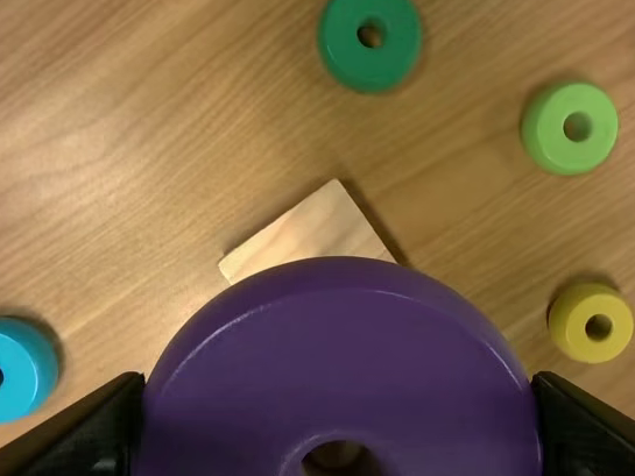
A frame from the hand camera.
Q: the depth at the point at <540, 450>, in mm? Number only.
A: 77
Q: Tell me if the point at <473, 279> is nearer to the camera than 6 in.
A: No.
